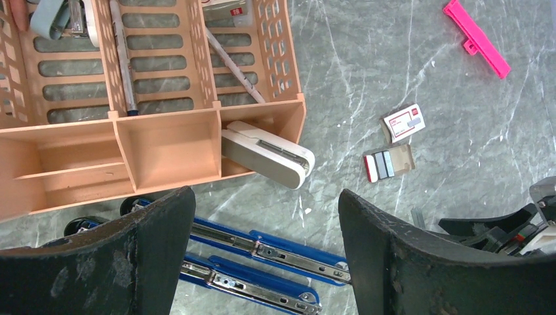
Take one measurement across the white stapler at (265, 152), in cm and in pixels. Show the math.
Real span ≈ 4.4 cm
Opposite edges: (256, 171), (274, 135)
Span in pixels = √((274 − 256)² + (171 − 135)²) = 40 px
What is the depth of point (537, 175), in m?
0.53
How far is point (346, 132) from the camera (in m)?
0.39
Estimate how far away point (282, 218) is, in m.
0.35
